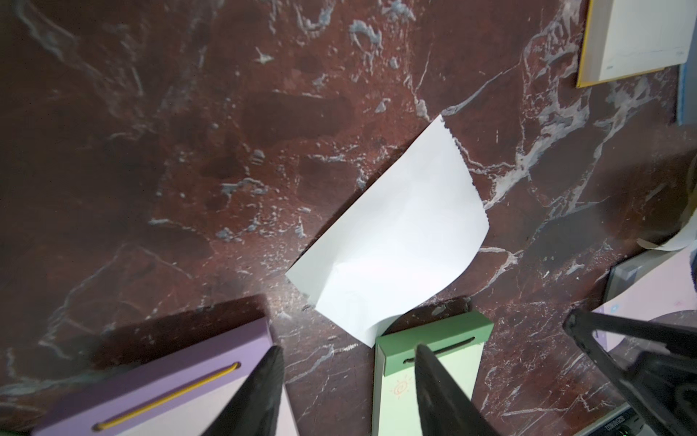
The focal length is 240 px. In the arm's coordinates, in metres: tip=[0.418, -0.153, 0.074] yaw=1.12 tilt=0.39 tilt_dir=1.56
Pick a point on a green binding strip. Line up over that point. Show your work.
Green binding strip: at (453, 333)
Spot straight below the gripper: (319, 287)
Error right in the image ≈ 0.095 m
Error up in the image ≈ -0.053 m
Image right, in the arm's axes = (cos(yaw), sin(yaw)) = (cos(1.12), sin(1.12)) = (0.436, 0.900)
Image up, in the arm's axes = (-sin(yaw), cos(yaw)) = (-0.900, 0.436)
Move = error right × image right + error up × image up = 0.095 × (0.436, 0.900) + (-0.053) × (-0.900, 0.436) = (0.089, 0.062) m
Goal = tip + move = (0.418, -0.153) + (0.089, 0.062) = (0.507, -0.091) m
Distance to move = √(0.089² + 0.062²) = 0.108 m
Lined up already (within 0.02 m)? 0.108 ≥ 0.02, so no
